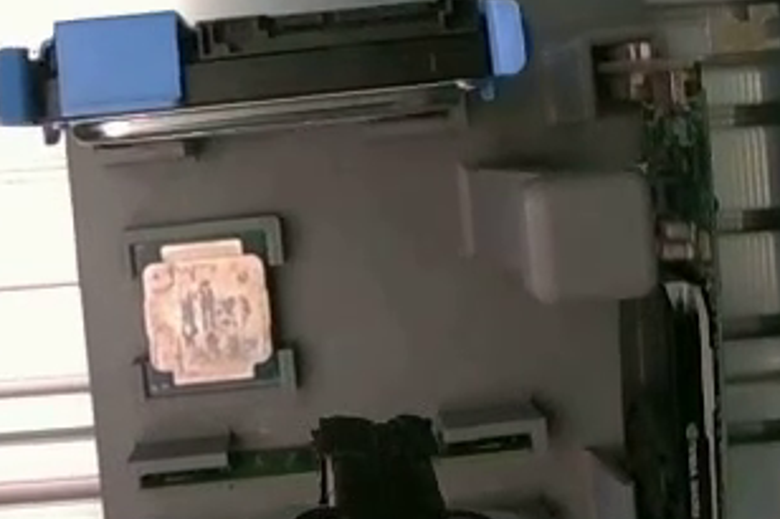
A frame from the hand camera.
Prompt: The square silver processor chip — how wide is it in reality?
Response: 1.7in

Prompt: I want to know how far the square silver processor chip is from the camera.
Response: 13.7in

